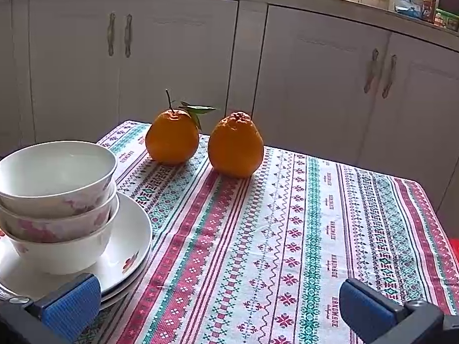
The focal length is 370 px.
right or left: where does the orange located at (234, 142) have to go to get to the white bowl located at (57, 178)?
left

Is the width of the orange located at (234, 142) shorter than 20 centimetres? (Y/N)
Y

To get the orange located at (234, 142) over to the white bowl located at (57, 178), would it have to move closer to the camera or farther from the camera?
closer

